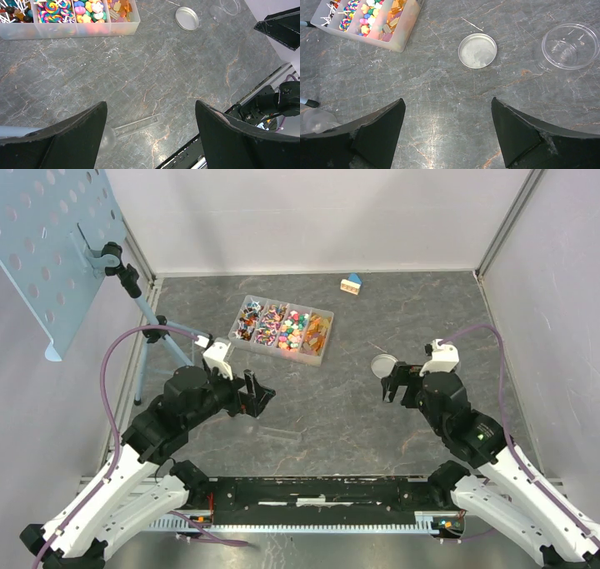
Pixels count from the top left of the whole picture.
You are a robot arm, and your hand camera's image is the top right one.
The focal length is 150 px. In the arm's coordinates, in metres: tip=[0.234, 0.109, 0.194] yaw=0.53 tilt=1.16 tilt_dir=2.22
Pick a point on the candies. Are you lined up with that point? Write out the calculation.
Candies: pixel (367, 14)
Where the gripper would land, going straight down: (470, 114)
Gap right in the picture: about -0.264 m
Gap up in the picture: about 0.267 m
Picture right, in the arm's axes = (cos(yaw), sin(yaw)) = (cos(0.53), sin(0.53)) = (0.863, 0.506)
Picture up, in the arm's axes = (-sin(yaw), cos(yaw)) = (-0.506, 0.863)
Move = gap right * picture right + gap up * picture up = -0.264 * (0.863, 0.506) + 0.267 * (-0.506, 0.863) = (-0.363, 0.097) m
New position = tip + move = (0.234, 0.109) + (-0.363, 0.097) = (-0.129, 0.206) m
Length of the move = sqrt((-0.363)^2 + 0.097^2) = 0.376 m
Lined up (within 0.02 m)? 0.376 >= 0.02, so no
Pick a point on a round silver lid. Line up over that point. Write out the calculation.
Round silver lid: pixel (477, 51)
Where the gripper would land, going straight down: (470, 114)
Gap right in the picture: about 0.021 m
Gap up in the picture: about 0.142 m
Picture right, in the arm's axes = (cos(yaw), sin(yaw)) = (cos(0.53), sin(0.53)) = (0.863, 0.506)
Picture up, in the arm's axes = (-sin(yaw), cos(yaw)) = (-0.506, 0.863)
Move = gap right * picture right + gap up * picture up = 0.021 * (0.863, 0.506) + 0.142 * (-0.506, 0.863) = (-0.054, 0.133) m
New position = tip + move = (0.234, 0.109) + (-0.054, 0.133) = (0.180, 0.242) m
Length of the move = sqrt((-0.054)^2 + 0.133^2) = 0.144 m
Lined up already (within 0.02 m)? 0.144 >= 0.02, so no
